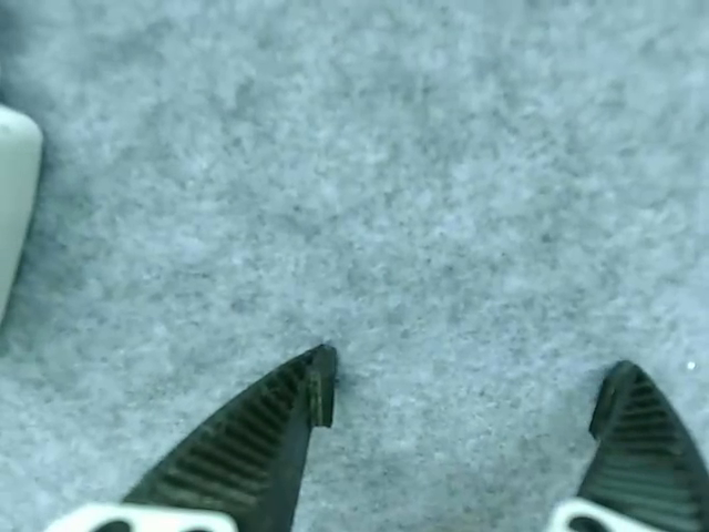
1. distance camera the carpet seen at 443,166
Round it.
11 cm.
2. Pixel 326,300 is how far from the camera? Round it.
12 cm.
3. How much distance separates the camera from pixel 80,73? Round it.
11 cm.
